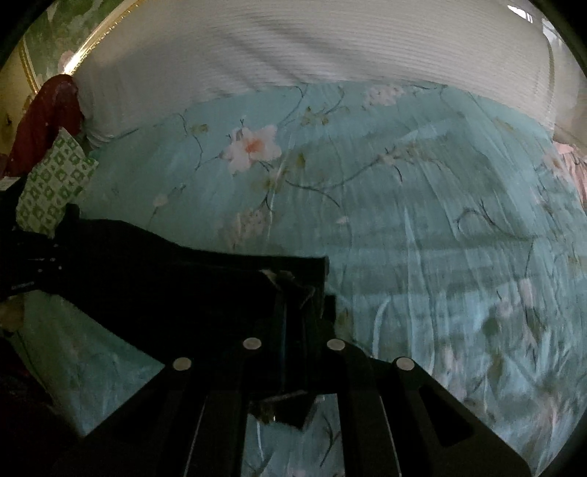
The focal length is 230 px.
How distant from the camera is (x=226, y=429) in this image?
1.63 inches

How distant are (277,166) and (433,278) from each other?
21.7 centimetres

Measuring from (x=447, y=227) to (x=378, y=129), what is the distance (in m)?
0.162

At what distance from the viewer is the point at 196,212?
0.884 ft

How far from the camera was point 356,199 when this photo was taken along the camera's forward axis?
0.682ft

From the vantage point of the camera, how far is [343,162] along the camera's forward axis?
240mm

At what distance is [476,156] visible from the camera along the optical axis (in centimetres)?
18.8

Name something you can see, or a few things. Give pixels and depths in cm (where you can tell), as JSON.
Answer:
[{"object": "bedspread", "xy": [440, 219], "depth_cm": 16.8}, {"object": "green-and-white patterned pillow", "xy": [51, 183]}, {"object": "dark red cloth", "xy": [48, 117]}, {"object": "pants", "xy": [165, 271]}]

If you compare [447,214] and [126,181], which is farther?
[126,181]

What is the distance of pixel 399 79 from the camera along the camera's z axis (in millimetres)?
282

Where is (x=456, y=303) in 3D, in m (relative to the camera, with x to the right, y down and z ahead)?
(0.121, 0.045, 0.127)

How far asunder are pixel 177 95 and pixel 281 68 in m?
0.242

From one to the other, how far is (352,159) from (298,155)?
0.070m

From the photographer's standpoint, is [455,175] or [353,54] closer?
[455,175]

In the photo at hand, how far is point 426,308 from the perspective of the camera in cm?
13.4

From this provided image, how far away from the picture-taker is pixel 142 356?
0.600 ft

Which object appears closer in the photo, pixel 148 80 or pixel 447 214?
pixel 447 214

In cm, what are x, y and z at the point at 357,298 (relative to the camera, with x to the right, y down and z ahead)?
(4.8, 4.1, 15.4)
